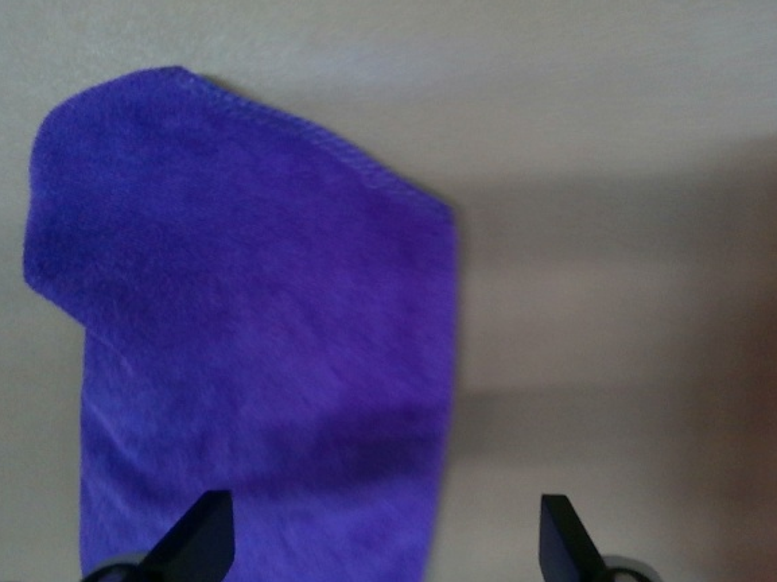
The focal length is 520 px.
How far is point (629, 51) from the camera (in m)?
0.17
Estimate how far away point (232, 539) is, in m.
0.15
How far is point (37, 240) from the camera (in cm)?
17.5
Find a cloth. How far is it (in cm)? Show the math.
Position in the image: (256, 279)
Edge pixels: (85, 347), (453, 359)
Size in the image = √((453 − 85)² + (359 − 347)²) = 368 px
Real size ≈ 13.4 cm
Distance = focal length × real size ÷ size in the image = 520 × 13.4 ÷ 368 = 18.9 cm
